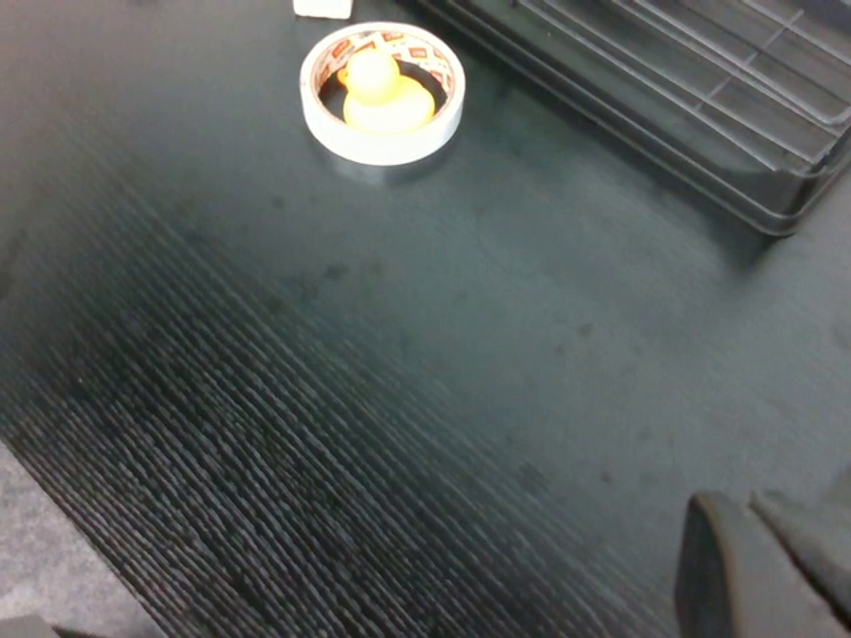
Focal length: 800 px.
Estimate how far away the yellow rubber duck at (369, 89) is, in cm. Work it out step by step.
True size ≈ 4.9 cm
Edges: (346, 67), (410, 129)
Size in the image = √((410 − 346)² + (129 − 67)²) = 89 px
Distance from the camera = focal length × true size / size in the image = 800 × 4.9 / 89 = 44.0 cm
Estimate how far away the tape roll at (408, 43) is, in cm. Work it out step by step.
True size ≈ 9.0 cm
Edges: (301, 94), (464, 94)
Size in the image = 464 − 301 = 163 px
Distance from the camera = focal length × true size / size in the image = 800 × 9.0 / 163 = 44.2 cm
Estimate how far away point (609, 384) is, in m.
0.393
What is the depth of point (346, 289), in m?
0.408
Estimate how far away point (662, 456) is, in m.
0.376
